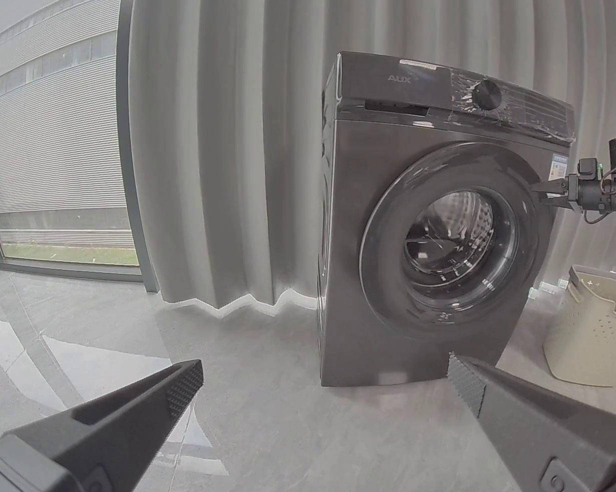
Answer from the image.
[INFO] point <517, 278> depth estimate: 56.6 centimetres
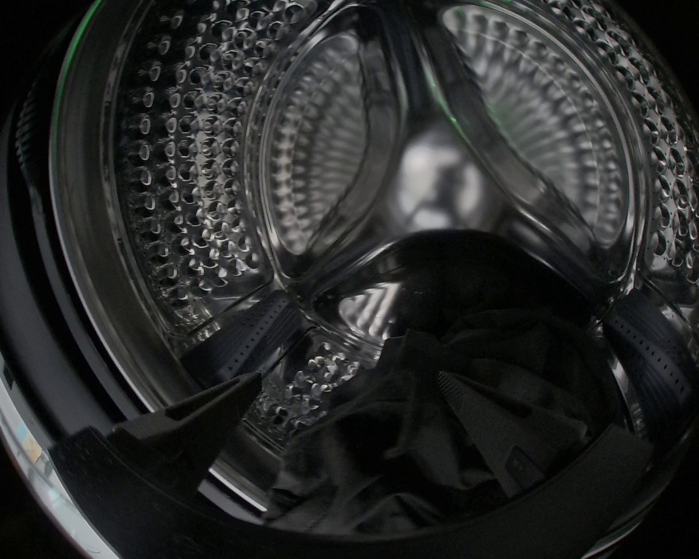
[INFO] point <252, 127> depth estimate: 20.0 centimetres
